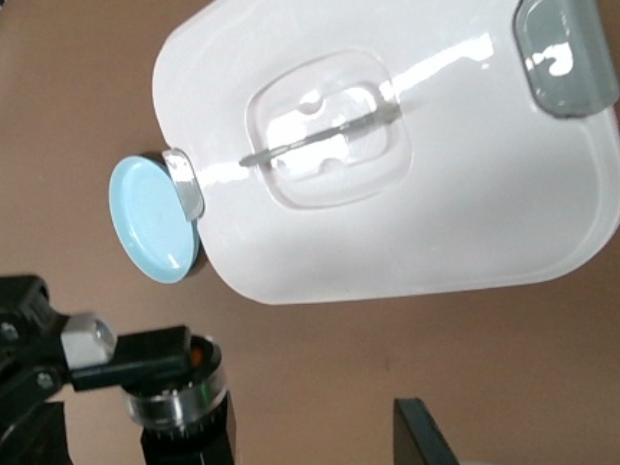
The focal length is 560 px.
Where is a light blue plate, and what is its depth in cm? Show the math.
Position in the image: (156, 233)
Edge pixels: (119, 161), (181, 278)
Size in the image = √((181 − 119)² + (278 − 161)²) = 132 px
Actual size ≈ 18.5 cm
Distance = focal length × actual size ÷ size in the image = 560 × 18.5 ÷ 132 = 78.5 cm
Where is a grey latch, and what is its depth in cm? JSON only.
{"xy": [558, 25], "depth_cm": 26.6}
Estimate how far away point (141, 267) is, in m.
0.81
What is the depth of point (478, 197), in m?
0.32
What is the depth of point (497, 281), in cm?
33.0
